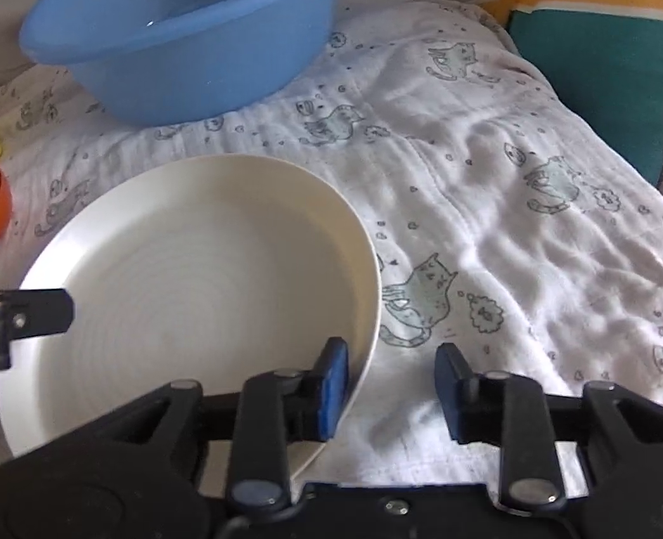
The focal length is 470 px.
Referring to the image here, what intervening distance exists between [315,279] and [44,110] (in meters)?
0.36

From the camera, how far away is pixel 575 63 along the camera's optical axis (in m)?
0.31

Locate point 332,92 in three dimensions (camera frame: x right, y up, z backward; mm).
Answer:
(-1, 114, -293)

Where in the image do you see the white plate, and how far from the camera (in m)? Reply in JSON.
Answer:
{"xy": [199, 266], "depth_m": 0.200}

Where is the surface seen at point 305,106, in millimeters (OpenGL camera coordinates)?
(-18, 103, -288)

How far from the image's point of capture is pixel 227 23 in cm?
22.4

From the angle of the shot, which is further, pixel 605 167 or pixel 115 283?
pixel 605 167

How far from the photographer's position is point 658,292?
0.17m

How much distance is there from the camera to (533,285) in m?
0.18

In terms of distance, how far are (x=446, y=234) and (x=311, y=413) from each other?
0.13 metres

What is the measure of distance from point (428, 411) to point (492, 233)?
89 mm

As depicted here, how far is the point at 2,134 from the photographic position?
14.45 inches

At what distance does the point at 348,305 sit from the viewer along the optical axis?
17.4cm

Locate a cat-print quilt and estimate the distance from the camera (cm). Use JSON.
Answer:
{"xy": [503, 177], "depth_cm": 22.2}

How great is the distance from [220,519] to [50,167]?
0.34m

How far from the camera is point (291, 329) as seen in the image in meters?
0.17

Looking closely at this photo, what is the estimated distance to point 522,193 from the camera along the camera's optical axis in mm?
214

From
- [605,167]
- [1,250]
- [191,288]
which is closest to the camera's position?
[191,288]

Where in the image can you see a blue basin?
[186, 12]

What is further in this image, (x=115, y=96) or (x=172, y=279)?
(x=115, y=96)
